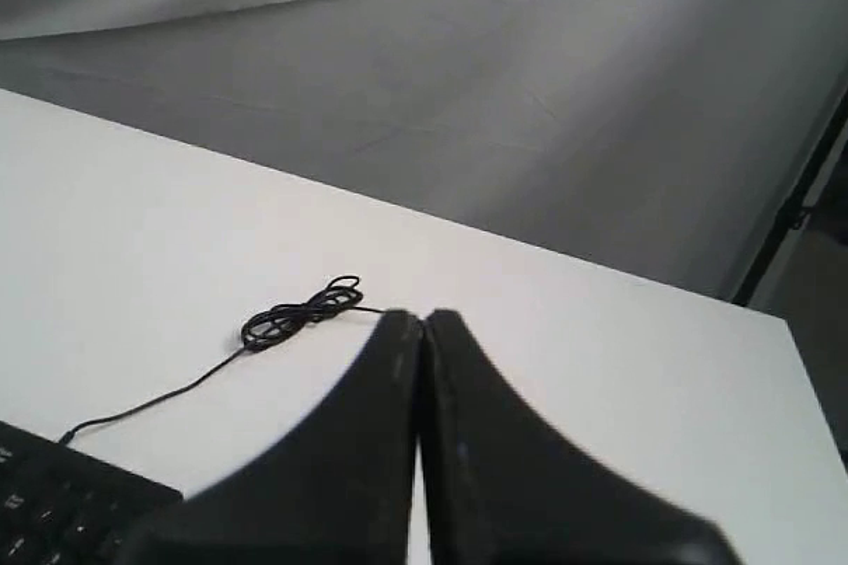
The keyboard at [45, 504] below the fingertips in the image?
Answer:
yes
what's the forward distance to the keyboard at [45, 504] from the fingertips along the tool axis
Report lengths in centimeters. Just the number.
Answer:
17.5
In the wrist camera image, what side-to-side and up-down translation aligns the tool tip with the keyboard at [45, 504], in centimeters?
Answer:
18.2 left, 18.9 down
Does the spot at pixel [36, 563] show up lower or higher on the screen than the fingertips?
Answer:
lower
